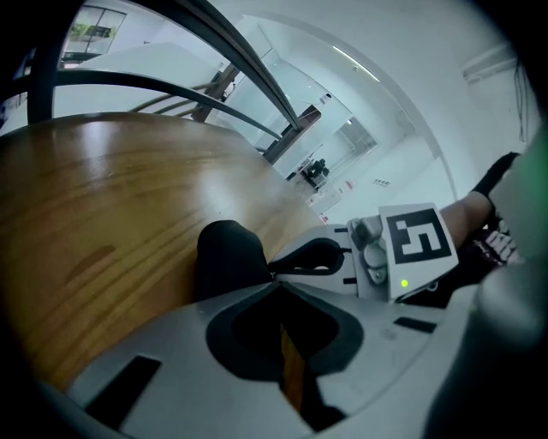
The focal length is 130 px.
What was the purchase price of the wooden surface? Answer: The photo does not reveal what the wooden surface cost.
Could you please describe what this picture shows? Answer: This wide-angle view shows a grey and black gripper next to a polished brown wooden surface with dark bars above it, while a black-and-white square marker, part of a person's arm and a white room are visible beyond.
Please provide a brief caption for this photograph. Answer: A gripper is positioned beside a glossy wooden surface in a bright, white-walled interior.
Say the depth of the point at (226, 257). A rough figure will do. Tell me briefly. Answer: The depth at the point at (226, 257) is 4 inches.
